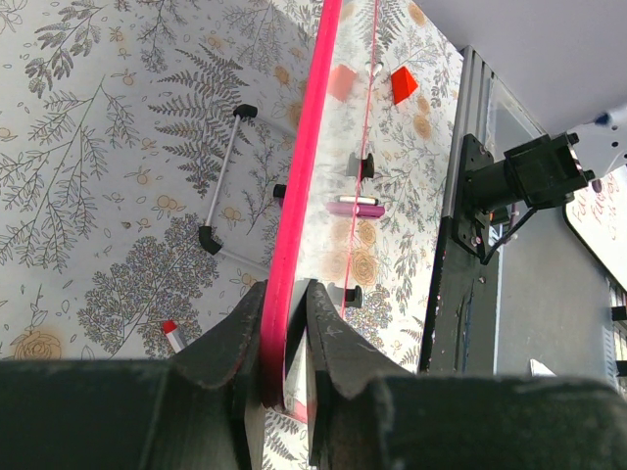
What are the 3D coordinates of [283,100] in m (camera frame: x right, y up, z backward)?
(-0.033, 0.144, -0.452)

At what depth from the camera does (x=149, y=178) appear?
0.334 metres

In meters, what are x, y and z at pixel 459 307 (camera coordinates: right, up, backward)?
(0.186, -0.093, -0.547)

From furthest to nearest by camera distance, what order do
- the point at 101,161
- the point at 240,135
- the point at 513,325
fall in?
1. the point at 513,325
2. the point at 240,135
3. the point at 101,161

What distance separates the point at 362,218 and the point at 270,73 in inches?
7.36

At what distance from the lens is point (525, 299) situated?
656mm

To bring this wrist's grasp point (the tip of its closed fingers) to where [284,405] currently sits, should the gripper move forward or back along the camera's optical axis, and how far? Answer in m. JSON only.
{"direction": "back", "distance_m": 0.044}

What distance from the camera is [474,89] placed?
74.0cm

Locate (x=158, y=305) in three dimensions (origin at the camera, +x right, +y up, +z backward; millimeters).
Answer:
(-118, -54, -312)

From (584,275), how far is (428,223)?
455 mm

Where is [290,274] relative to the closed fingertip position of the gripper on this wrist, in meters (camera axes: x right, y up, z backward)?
(0.005, 0.011, 0.047)

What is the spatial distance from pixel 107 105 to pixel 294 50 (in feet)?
0.779

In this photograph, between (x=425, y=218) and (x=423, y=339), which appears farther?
(x=425, y=218)

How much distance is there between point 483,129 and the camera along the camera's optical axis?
72.0 cm

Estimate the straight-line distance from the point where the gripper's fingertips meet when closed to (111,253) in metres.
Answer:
0.206

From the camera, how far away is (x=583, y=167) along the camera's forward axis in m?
0.502

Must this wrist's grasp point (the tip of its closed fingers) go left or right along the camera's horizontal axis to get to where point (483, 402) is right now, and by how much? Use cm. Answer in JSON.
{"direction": "right", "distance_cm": 2.3}

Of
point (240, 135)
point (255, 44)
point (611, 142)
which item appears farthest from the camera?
point (611, 142)

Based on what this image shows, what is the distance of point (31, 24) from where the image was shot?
30.7 cm

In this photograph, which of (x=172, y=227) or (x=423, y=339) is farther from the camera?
(x=423, y=339)

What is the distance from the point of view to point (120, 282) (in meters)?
0.300

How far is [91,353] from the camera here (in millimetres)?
276

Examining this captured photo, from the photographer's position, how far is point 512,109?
819 mm

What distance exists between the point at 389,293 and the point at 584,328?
0.497 meters

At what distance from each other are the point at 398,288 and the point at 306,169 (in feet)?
1.291

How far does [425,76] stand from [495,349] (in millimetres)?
408

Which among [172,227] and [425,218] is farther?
[425,218]
